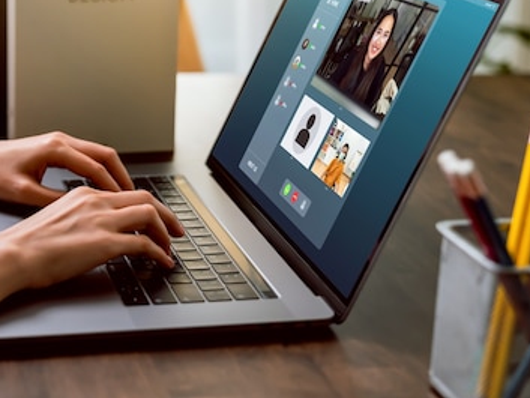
Q1. how far away is the laptop seen at column 280, row 161 from the camera in this shot
I need it in cm. No need to be exact. Leave out the unit.
A1. 135

Q2. Need depth of the laptop keyboard seen at column 188, row 257 from the camera. I need it in cm. No need to be exact. Leave out the unit.
A2. 127

